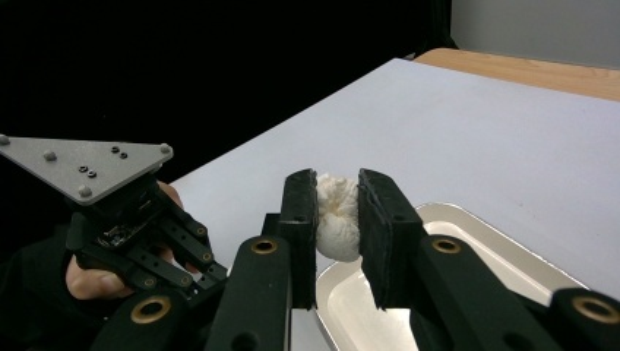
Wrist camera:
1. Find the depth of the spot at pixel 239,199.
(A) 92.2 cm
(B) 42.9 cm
B
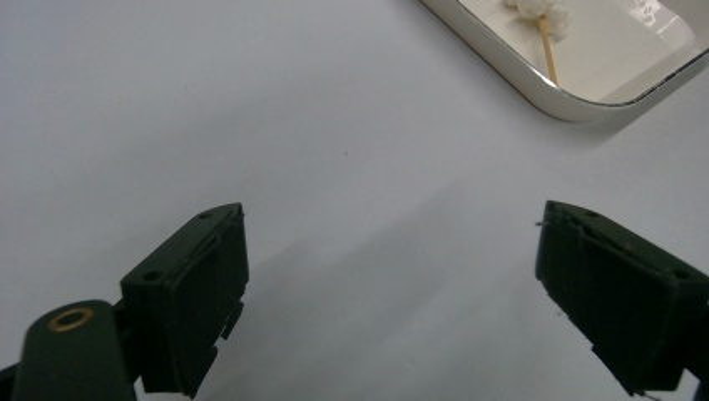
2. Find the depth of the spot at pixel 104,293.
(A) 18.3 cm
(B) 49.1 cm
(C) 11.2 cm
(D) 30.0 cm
C
